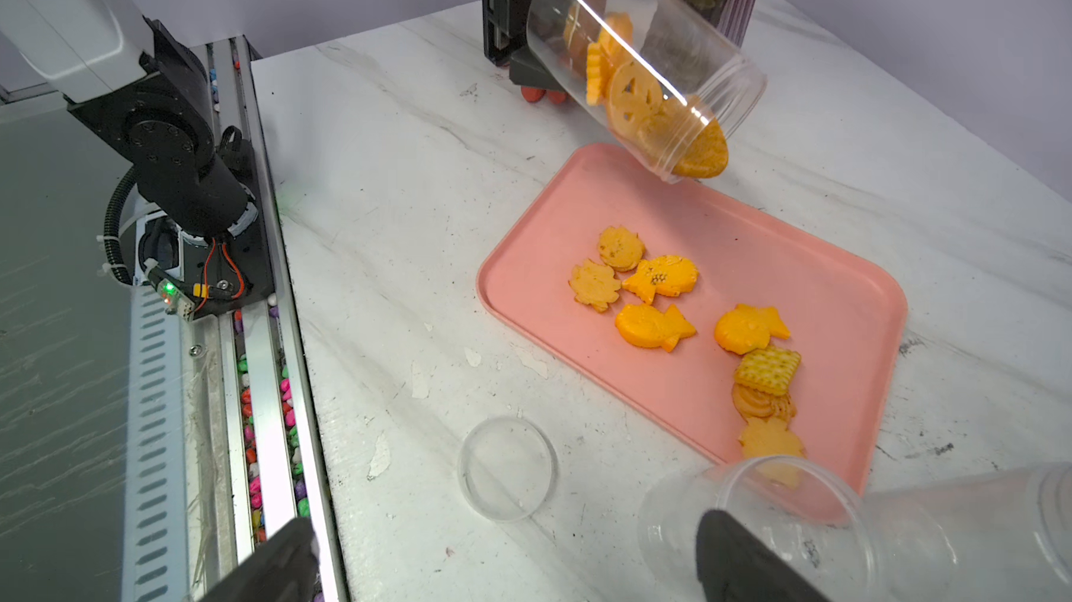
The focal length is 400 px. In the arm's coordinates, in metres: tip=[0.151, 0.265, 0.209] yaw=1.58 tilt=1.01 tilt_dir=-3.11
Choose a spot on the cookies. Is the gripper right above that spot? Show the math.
Cookies: pixel (625, 90)
Going straight down, the gripper lands at: (514, 558)
Offset right in the picture ≈ 0.061 m
Offset up in the picture ≈ 0.194 m
Picture right, in the arm's axes = (cos(yaw), sin(yaw)) = (cos(1.58), sin(1.58)) = (-0.009, 1.000)
Picture up, in the arm's axes = (-sin(yaw), cos(yaw)) = (-1.000, -0.009)
Move = offset right · picture right + offset up · picture up = 0.061 · (-0.009, 1.000) + 0.194 · (-1.000, -0.009) = (-0.195, 0.059) m
New position = tip + move = (0.151, 0.265) + (-0.195, 0.059) = (-0.044, 0.324) m
Distance to move = √((-0.195)² + 0.059²) = 0.204 m
Lined up (within 0.02 m)? 0.204 ≥ 0.02, so no
